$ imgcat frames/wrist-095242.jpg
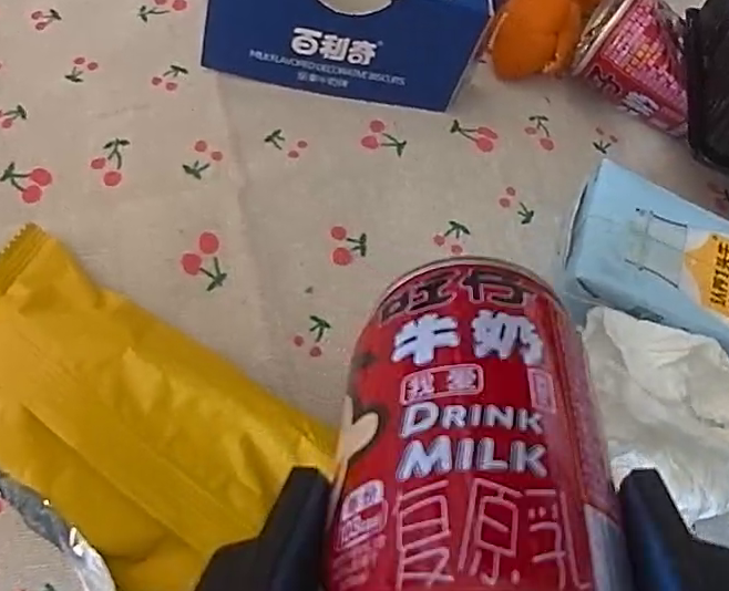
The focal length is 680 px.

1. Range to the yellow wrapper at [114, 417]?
About 0.151 meters.
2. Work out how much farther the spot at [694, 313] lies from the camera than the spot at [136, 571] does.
About 0.035 meters.
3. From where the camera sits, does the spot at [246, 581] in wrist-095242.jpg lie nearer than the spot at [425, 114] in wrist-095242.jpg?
Yes.
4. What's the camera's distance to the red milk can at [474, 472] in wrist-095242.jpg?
About 0.086 meters.
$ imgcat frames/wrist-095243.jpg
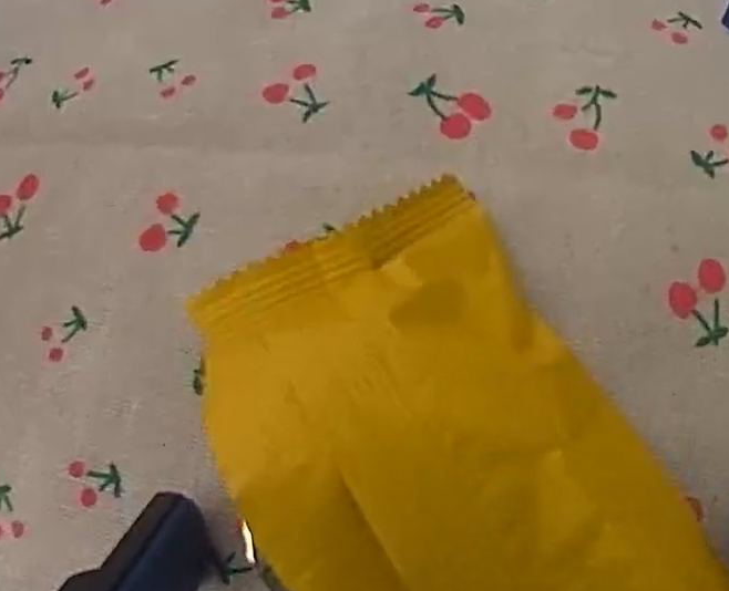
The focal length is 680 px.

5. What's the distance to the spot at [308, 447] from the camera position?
About 0.099 meters.
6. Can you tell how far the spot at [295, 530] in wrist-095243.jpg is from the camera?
About 0.095 meters.
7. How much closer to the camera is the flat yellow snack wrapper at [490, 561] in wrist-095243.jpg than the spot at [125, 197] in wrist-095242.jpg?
0.110 meters.
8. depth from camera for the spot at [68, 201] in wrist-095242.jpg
About 0.195 meters.
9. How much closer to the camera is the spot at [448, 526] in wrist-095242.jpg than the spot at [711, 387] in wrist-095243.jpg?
0.029 meters.
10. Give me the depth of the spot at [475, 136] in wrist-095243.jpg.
About 0.138 meters.
